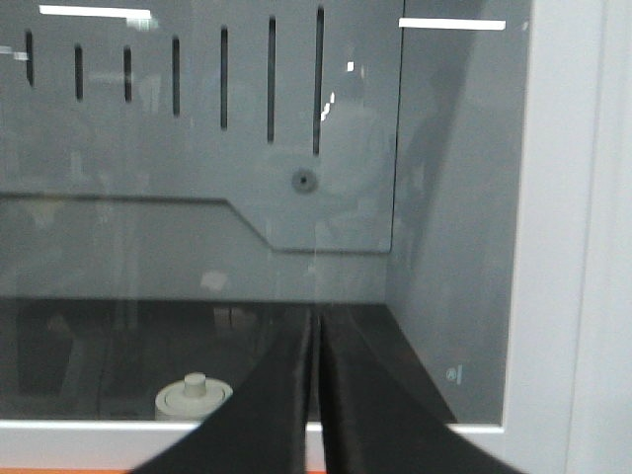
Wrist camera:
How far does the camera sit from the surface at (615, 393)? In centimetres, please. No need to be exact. 37 centimetres
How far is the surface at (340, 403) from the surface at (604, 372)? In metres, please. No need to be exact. 0.37 metres
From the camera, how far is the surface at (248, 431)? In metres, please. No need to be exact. 0.07 metres
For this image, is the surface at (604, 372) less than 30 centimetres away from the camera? no
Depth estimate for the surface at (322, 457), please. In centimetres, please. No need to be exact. 25 centimetres
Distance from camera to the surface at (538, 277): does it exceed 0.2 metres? yes
